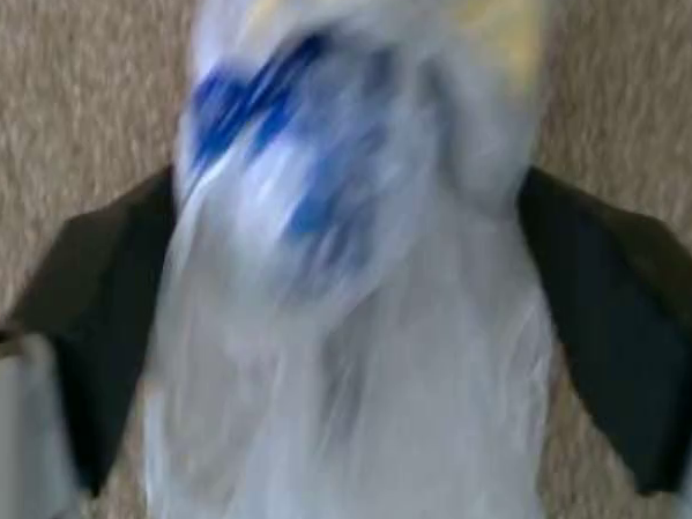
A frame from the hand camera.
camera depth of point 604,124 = 0.13 m
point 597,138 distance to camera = 0.13 m
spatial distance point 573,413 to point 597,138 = 0.05 m
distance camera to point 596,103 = 0.13 m
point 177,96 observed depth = 0.13 m
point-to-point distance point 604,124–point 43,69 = 0.13 m
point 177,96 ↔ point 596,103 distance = 0.10 m
